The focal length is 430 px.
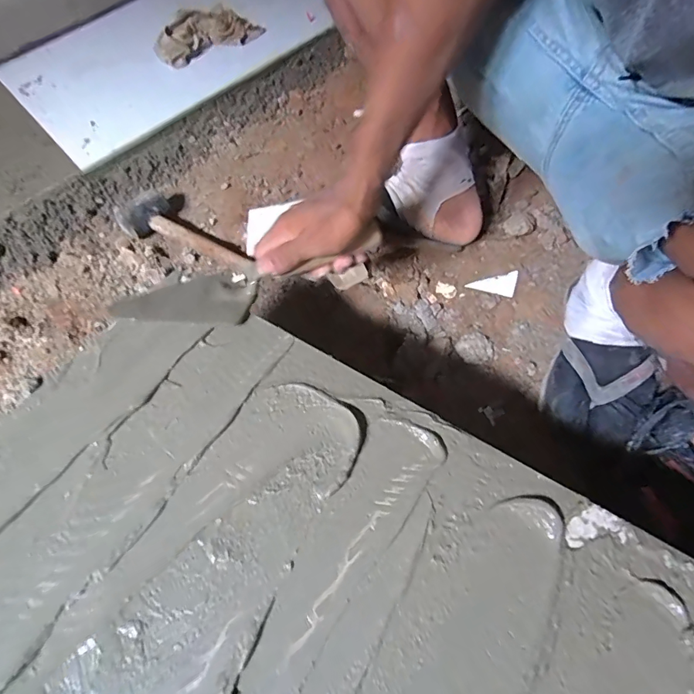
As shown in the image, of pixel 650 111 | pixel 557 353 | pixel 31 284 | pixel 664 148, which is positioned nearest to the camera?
pixel 664 148

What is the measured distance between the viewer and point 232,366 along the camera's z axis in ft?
1.37

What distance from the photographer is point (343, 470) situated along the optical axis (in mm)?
349

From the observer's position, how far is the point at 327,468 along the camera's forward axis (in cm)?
35.6

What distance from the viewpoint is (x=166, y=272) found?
2.243 ft

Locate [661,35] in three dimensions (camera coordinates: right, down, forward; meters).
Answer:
(0.169, -0.167, 0.231)

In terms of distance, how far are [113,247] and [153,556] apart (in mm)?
582

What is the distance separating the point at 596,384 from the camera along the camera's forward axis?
18.33 inches

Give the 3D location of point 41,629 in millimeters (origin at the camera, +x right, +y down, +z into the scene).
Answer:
(-214, 199, 304)

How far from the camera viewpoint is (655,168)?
0.25 metres

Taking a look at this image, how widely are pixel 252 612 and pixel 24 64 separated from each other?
1323 millimetres

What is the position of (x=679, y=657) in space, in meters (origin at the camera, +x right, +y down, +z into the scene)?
(0.210, 0.196, 0.272)

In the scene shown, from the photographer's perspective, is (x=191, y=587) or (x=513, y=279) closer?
(x=191, y=587)

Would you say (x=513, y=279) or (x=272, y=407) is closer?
(x=272, y=407)

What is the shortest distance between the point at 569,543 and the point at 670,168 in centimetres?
25.3

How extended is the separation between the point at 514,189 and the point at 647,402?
0.38 metres

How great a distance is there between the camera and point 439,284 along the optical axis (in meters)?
0.61

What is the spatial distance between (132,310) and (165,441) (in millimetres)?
140

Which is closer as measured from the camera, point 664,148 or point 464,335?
point 664,148

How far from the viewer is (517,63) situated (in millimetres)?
394

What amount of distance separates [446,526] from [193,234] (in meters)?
0.58

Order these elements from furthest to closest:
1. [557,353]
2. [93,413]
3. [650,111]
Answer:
[557,353] > [93,413] > [650,111]

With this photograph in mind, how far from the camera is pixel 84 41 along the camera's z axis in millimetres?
1082
